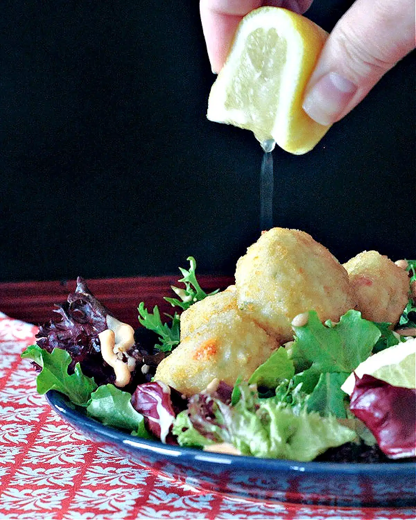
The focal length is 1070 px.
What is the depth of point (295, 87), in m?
0.417
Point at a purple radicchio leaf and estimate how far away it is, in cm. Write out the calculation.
Position in the image: (79, 332)
Endpoints: (77, 278), (97, 383)
Span in pixels = sqrt((97 - 77)**2 + (383 - 278)**2) = 107 px
True span ~ 4.5 cm
Depth = focal length * true span / span in pixels = 1070 * 4.5 / 107 = 45.0 cm
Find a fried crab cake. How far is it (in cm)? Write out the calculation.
Position in the image: (217, 353)
Endpoints: (156, 379), (265, 331)
Span in pixels = sqrt((265 - 156)**2 + (379 - 331)**2) = 119 px
True span ~ 4.4 cm
Depth = focal length * true span / span in pixels = 1070 * 4.4 / 119 = 39.6 cm
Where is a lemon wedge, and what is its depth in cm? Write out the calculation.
Position in the image: (270, 79)
Endpoints: (265, 147), (274, 7)
Span in pixels = sqrt((274 - 265)**2 + (147 - 7)**2) = 140 px
True span ~ 5.7 cm
Depth = focal length * true span / span in pixels = 1070 * 5.7 / 140 = 43.6 cm
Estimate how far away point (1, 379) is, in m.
0.512
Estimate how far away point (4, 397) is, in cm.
48.6
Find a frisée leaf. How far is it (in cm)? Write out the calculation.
Position in the image: (182, 303)
Endpoints: (154, 346), (196, 262)
Span in pixels = sqrt((196 - 154)**2 + (346 - 262)**2) = 94 px
True span ~ 4.4 cm
Depth = focal length * true span / span in pixels = 1070 * 4.4 / 94 = 50.1 cm
